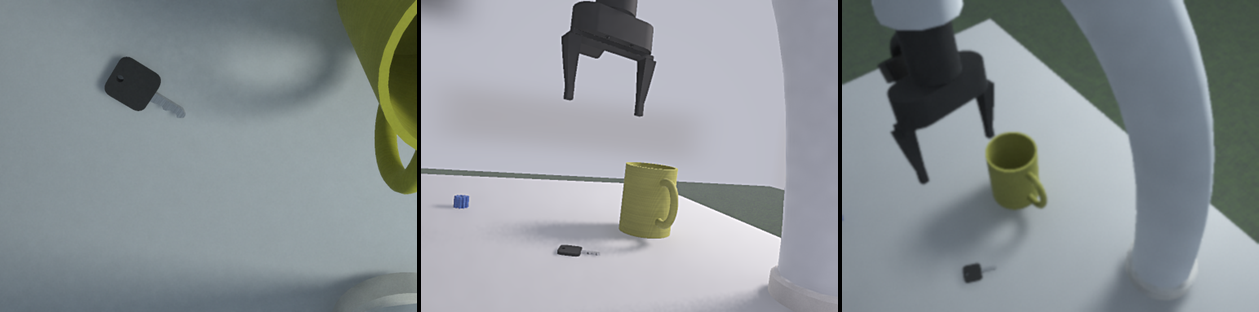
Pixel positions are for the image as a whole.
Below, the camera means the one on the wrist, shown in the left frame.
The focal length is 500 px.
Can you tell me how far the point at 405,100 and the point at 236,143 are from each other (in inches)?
4.07

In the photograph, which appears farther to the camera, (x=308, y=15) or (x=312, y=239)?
(x=312, y=239)

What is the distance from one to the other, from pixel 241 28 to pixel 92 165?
11.9cm

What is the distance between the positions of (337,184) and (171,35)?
0.416ft

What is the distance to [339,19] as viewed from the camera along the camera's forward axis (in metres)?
0.23

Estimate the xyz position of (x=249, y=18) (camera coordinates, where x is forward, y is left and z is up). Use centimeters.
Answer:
(23.6, -2.0, 6.5)

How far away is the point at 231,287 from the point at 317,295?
0.06 meters

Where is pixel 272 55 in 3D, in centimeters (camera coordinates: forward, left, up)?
(24.5, -3.2, 4.9)

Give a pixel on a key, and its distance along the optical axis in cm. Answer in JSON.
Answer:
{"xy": [138, 87], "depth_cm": 25.6}

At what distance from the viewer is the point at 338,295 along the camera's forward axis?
34.0 centimetres

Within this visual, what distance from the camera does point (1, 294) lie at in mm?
364

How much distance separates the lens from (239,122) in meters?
0.27

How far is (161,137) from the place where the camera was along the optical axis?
0.28 meters

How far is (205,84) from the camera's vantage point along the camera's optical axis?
257 millimetres

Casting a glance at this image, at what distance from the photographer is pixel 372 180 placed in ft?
0.93

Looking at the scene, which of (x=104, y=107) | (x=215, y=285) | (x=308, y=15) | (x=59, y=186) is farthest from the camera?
(x=215, y=285)

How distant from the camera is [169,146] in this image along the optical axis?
0.28 m
